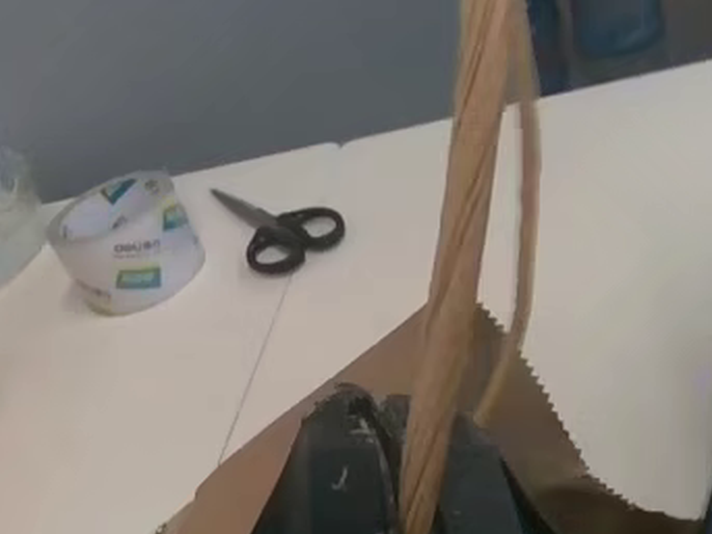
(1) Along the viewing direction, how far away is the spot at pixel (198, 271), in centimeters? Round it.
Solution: about 54 centimeters
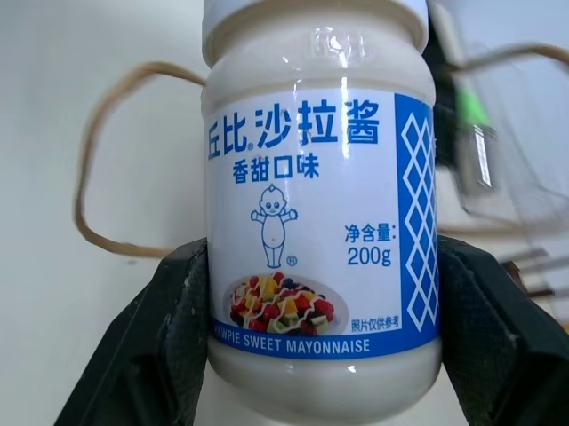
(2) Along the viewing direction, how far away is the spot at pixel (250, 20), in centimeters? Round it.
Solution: about 7 centimeters
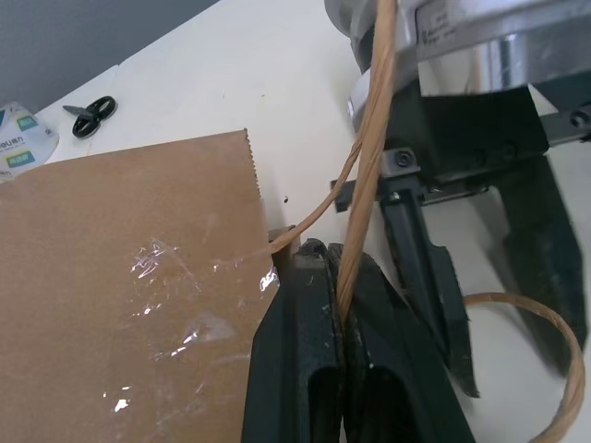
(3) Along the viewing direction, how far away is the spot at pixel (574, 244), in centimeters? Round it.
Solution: about 12 centimeters
